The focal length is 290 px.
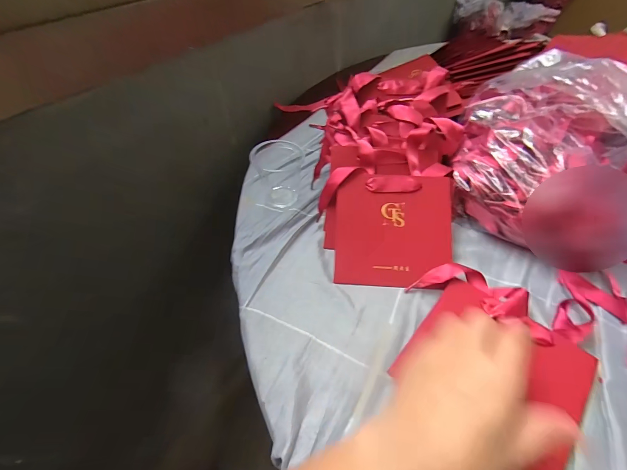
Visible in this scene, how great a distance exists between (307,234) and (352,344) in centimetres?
15.7

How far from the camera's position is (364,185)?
0.374 metres

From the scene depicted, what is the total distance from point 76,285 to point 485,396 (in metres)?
0.592

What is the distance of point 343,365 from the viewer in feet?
0.951

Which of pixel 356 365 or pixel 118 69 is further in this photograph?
pixel 118 69

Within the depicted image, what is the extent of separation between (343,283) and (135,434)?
712 mm

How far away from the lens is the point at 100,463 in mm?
617

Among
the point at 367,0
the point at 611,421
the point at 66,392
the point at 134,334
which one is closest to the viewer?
the point at 611,421

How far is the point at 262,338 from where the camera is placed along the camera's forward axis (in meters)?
0.308

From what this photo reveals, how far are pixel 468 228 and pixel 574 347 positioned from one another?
0.174 m

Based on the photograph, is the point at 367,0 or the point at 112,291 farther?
the point at 367,0

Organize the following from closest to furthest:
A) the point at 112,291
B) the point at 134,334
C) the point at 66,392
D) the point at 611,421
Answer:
the point at 611,421 < the point at 66,392 < the point at 112,291 < the point at 134,334

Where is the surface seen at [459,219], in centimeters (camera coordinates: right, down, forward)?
(20.1, -2.1, 40.5)

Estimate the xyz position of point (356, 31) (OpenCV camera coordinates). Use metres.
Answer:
(0.112, -0.530, 0.767)

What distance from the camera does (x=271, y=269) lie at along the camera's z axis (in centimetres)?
36.6

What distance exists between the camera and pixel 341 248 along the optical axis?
1.186 feet

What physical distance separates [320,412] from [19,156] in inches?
17.58

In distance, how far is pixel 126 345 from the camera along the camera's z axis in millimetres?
644

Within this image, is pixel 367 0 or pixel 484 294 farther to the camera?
pixel 367 0

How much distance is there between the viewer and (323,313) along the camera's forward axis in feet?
1.077

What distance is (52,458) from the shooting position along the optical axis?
0.508 m

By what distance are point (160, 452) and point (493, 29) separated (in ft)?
6.457

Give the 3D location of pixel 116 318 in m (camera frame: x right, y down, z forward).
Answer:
(-0.409, 0.174, 0.611)
